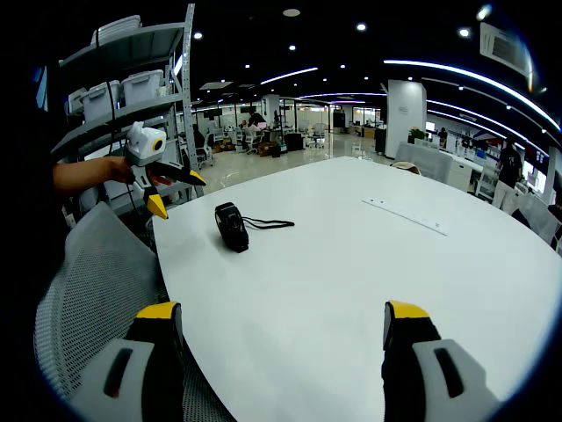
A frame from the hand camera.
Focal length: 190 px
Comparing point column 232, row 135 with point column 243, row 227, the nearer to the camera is point column 243, row 227.
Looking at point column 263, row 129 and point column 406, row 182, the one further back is point column 263, row 129.
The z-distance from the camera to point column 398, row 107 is 379 cm.
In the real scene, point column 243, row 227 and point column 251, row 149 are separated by 503 cm, point to point.
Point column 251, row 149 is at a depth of 494 cm.
